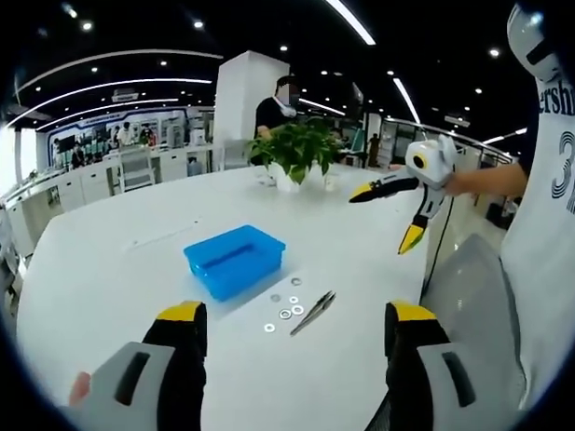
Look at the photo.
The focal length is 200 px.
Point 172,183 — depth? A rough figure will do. 36 inches.
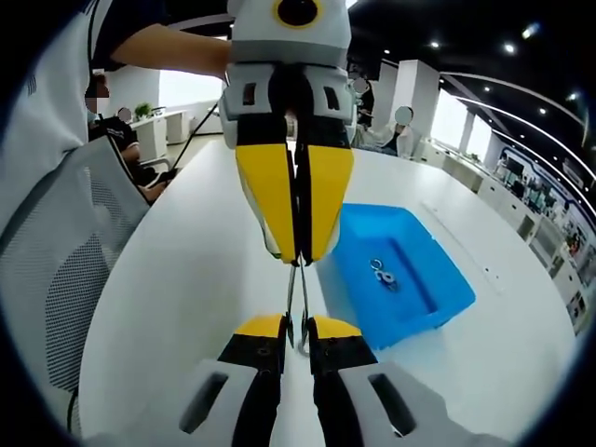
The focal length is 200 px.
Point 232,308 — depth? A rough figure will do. 6 inches.
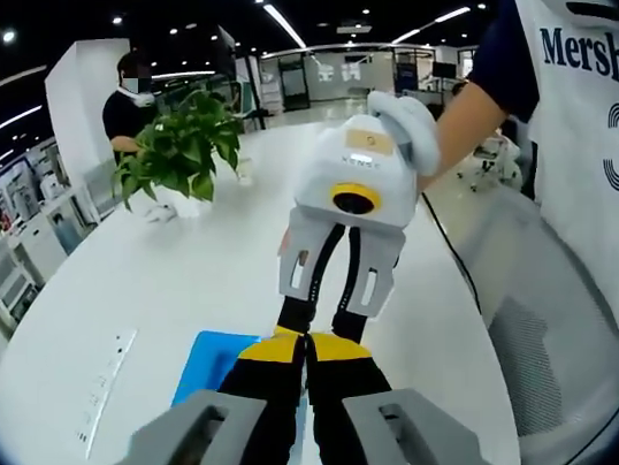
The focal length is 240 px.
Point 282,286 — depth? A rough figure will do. 7 inches.
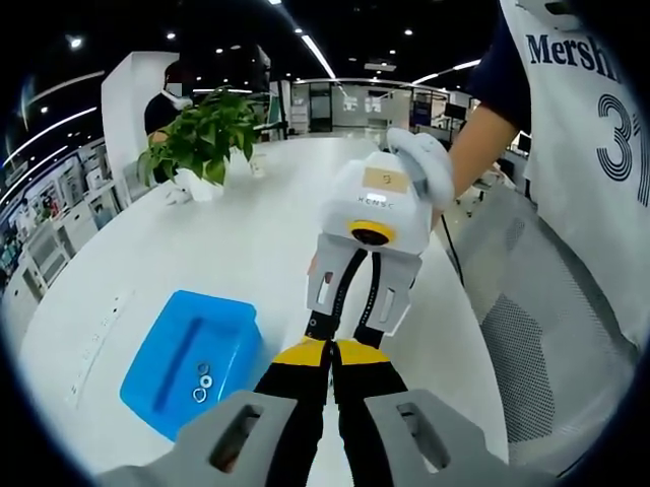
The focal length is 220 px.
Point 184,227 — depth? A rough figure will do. 18 inches.
